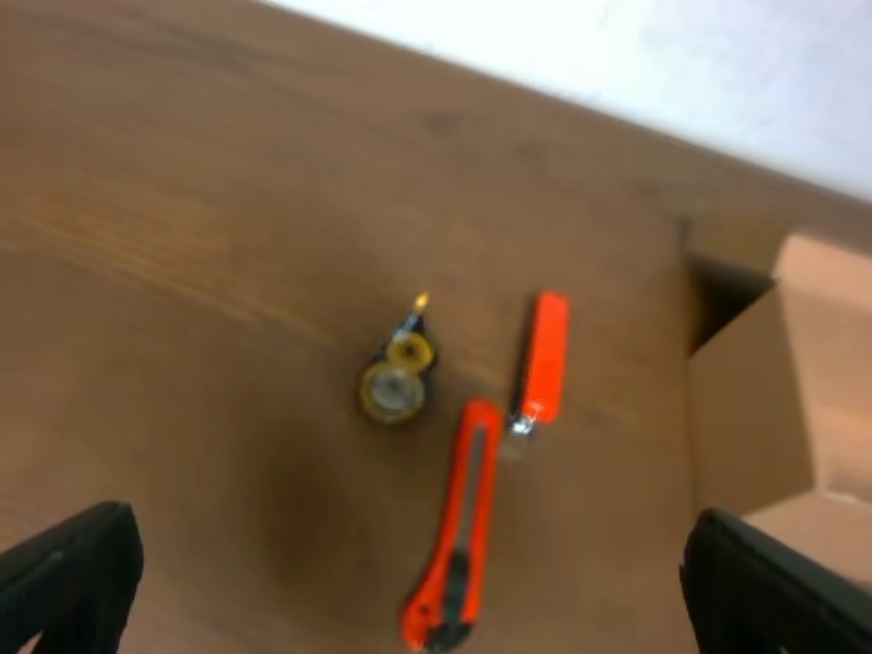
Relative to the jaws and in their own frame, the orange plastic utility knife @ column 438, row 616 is 15 mm right, 195 mm down and 136 mm forward.
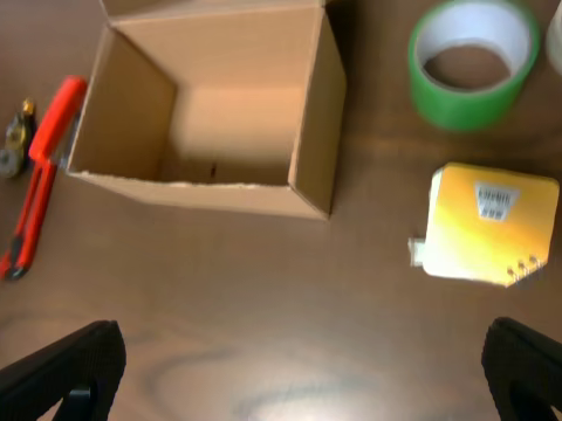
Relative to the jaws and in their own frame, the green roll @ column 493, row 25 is 150 mm right, 80 mm up and 261 mm forward.
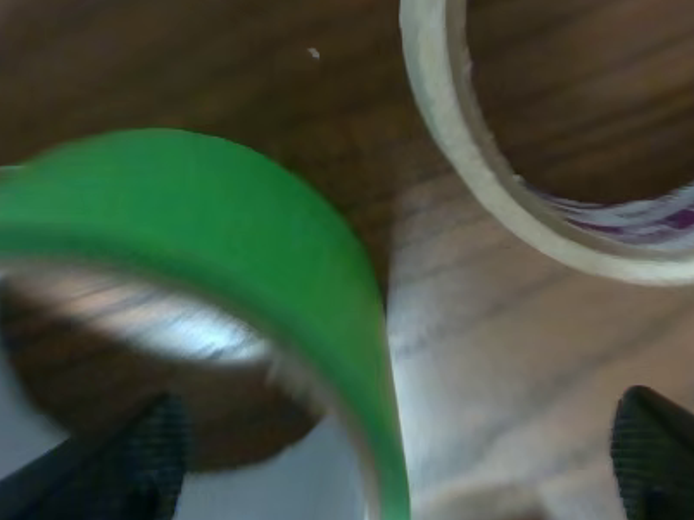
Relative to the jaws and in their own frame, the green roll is 28 mm left, 44 mm up and 8 mm back.
